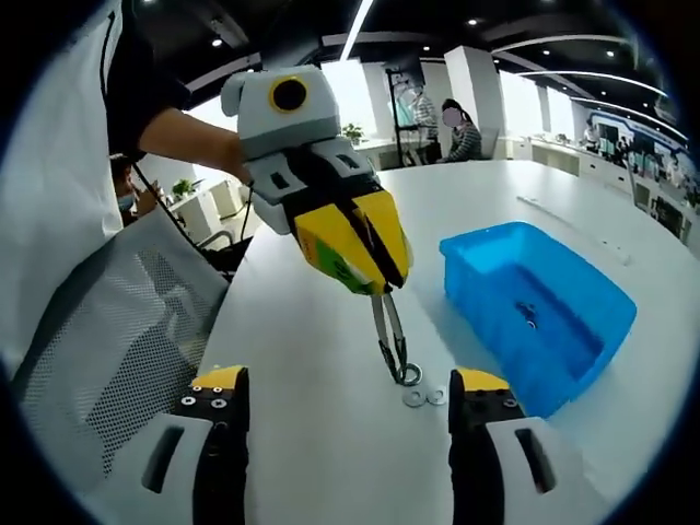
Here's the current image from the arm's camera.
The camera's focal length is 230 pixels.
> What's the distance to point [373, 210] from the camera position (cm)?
It's about 10.7cm away.
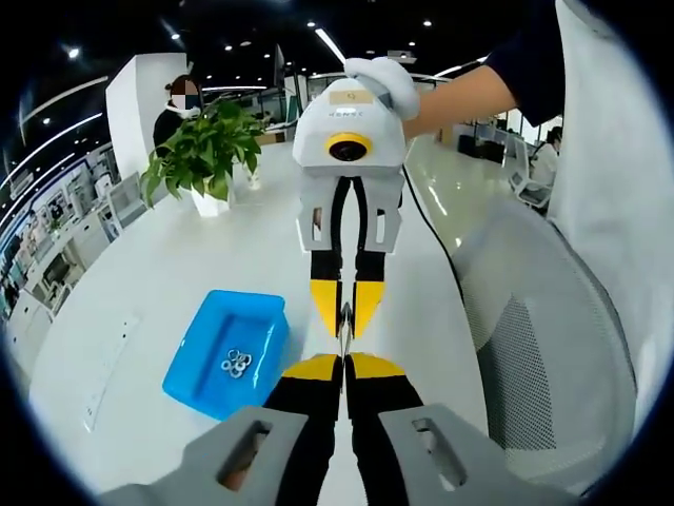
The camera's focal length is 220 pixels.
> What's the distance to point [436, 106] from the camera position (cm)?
It's about 18.9cm away.
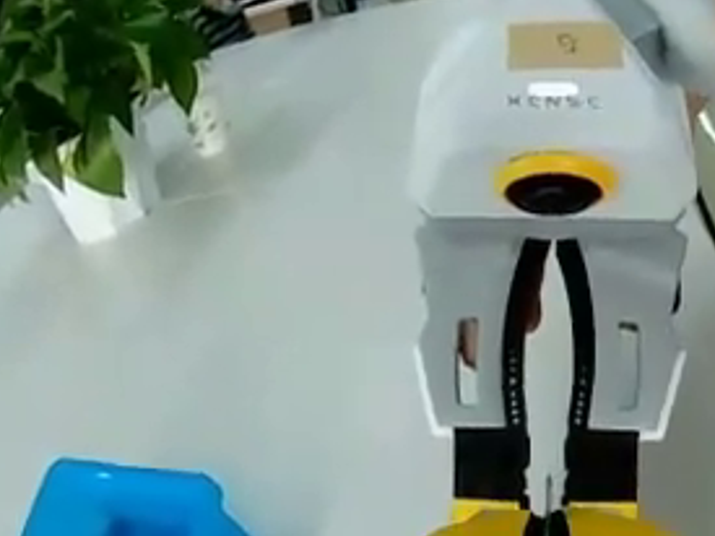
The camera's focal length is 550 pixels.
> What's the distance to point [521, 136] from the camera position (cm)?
It's about 10.8cm away.
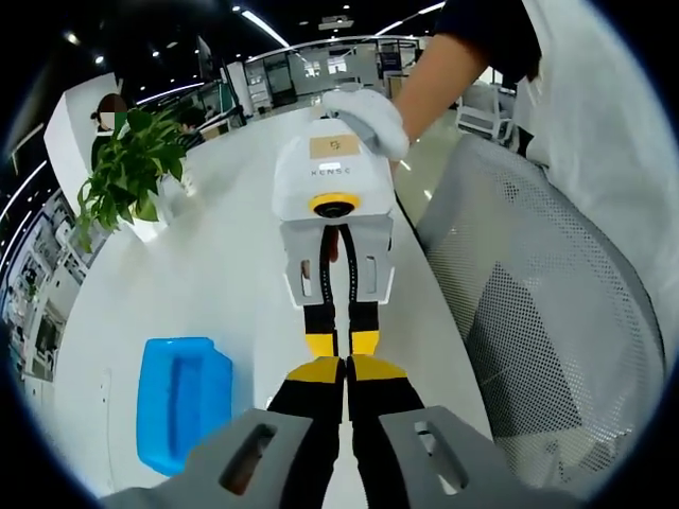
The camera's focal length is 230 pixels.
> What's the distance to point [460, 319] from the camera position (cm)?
It's about 23.9cm away.
